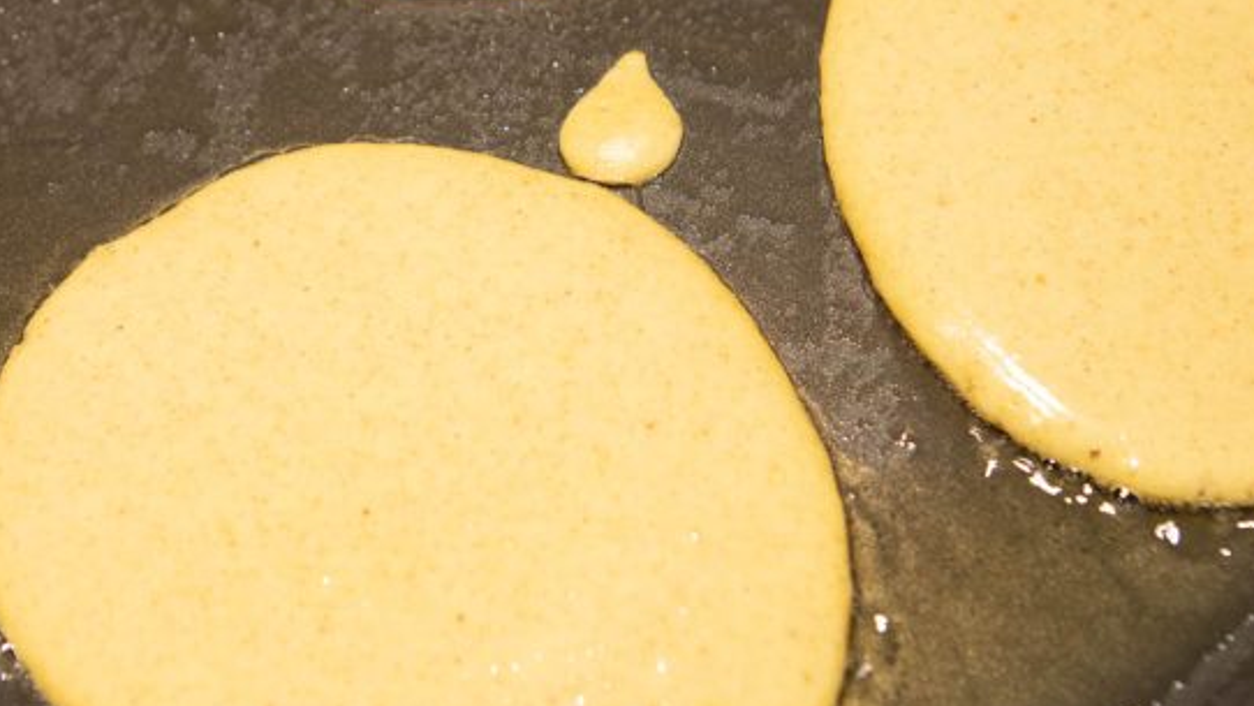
1. I'd like the distance from the camera to the round pancake at x=422, y=521. (in meters)
About 0.377m
